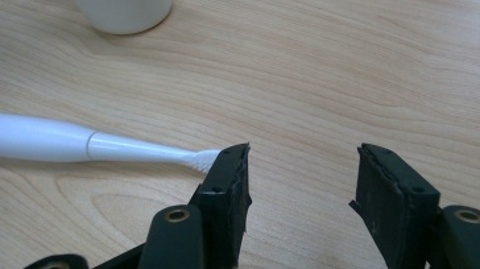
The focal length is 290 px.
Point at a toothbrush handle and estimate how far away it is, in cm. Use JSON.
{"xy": [37, 139], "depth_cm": 15.0}
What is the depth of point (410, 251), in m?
0.07
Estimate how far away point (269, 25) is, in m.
0.23
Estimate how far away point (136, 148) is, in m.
0.16
